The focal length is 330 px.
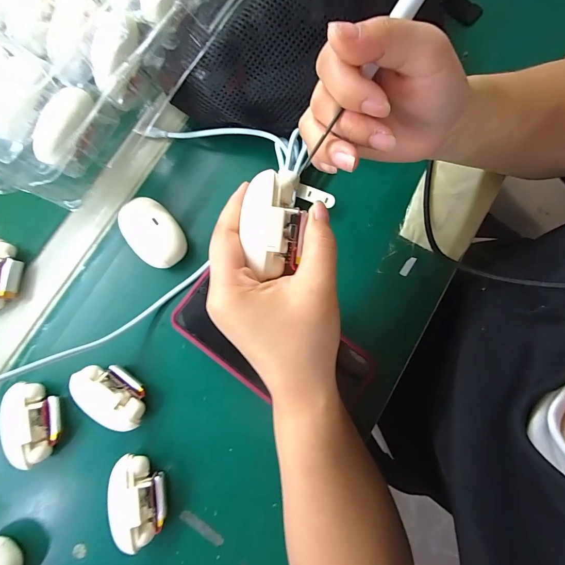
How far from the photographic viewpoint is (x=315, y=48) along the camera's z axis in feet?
0.887

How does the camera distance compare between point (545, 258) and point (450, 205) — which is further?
point (450, 205)

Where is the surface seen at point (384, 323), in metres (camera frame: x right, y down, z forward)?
(0.090, 0.036, 0.295)

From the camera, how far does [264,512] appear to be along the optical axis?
27.7 cm

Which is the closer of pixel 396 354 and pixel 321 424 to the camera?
pixel 321 424

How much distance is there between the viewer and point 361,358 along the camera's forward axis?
0.279 meters

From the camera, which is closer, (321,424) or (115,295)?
(321,424)

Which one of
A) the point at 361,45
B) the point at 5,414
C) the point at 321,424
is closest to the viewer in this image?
the point at 361,45

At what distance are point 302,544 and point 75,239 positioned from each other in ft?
1.031

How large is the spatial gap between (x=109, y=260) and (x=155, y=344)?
9.1 cm

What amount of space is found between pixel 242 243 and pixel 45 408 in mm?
226

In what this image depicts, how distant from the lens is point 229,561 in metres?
0.273

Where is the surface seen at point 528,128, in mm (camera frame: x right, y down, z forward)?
(175, -110, 231)

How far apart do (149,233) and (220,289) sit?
13.9 cm

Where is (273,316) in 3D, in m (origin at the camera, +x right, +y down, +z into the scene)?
(-0.005, 0.019, 0.186)

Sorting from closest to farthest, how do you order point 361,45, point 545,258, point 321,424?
point 361,45 < point 321,424 < point 545,258

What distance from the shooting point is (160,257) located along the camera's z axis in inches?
11.53

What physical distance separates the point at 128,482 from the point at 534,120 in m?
0.401

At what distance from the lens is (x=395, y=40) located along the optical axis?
15.8 centimetres

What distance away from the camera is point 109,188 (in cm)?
32.6

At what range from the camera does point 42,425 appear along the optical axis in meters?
0.276

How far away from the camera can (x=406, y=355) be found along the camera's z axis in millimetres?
289
